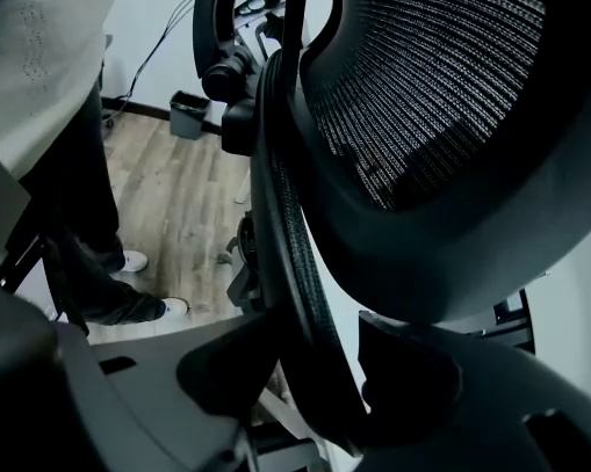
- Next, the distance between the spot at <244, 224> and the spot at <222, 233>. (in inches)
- 29.5 inches
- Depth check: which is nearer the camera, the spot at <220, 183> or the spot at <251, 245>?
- The spot at <251, 245>
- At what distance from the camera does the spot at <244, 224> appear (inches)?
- 15.5 inches
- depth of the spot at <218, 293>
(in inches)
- 36.4 inches
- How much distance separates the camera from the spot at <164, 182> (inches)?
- 37.9 inches
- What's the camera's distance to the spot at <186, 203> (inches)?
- 39.5 inches
